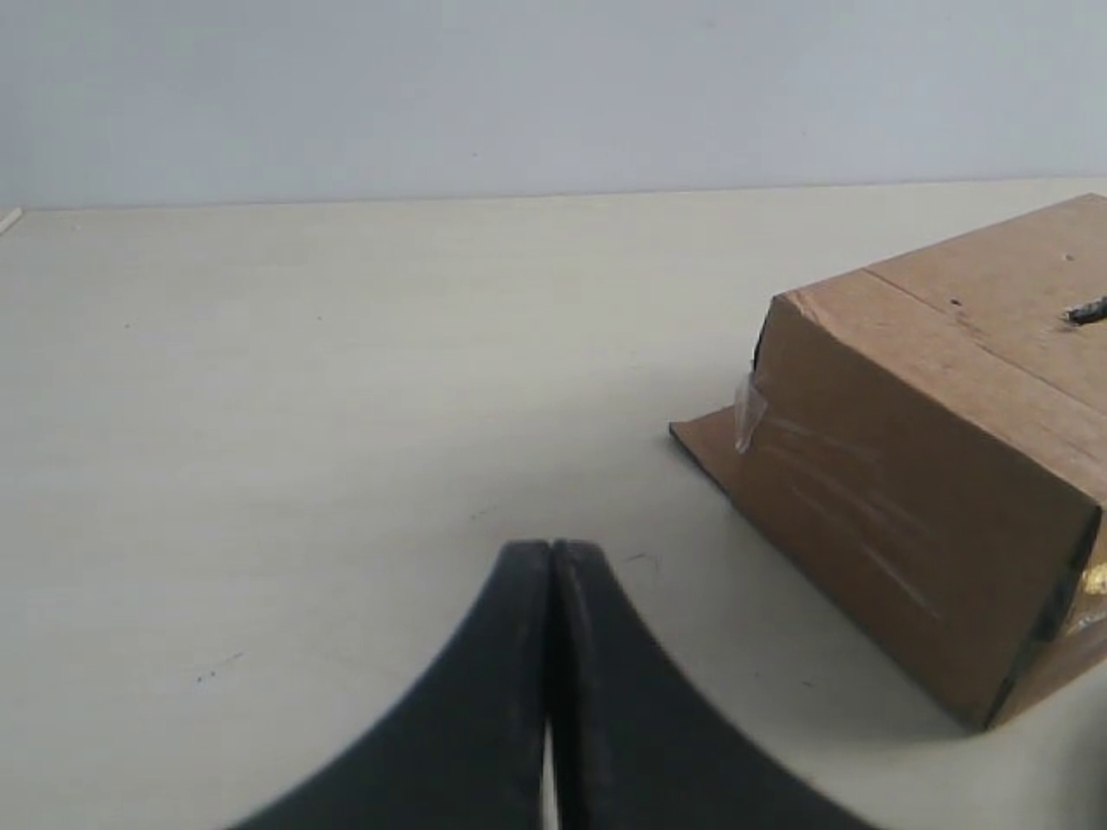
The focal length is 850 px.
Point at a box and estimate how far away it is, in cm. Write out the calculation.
Location: (934, 450)
Endpoints: (872, 265), (1018, 711)
Apparent span = √((1018 - 872)² + (711 - 265)²) = 469 px
Actual span ≈ 16.1 cm
Depth = focal length · actual span / apparent span = 850 · 16.1 / 469 = 29.2 cm
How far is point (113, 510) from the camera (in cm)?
36.7
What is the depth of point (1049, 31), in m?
0.599
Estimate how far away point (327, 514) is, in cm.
36.3
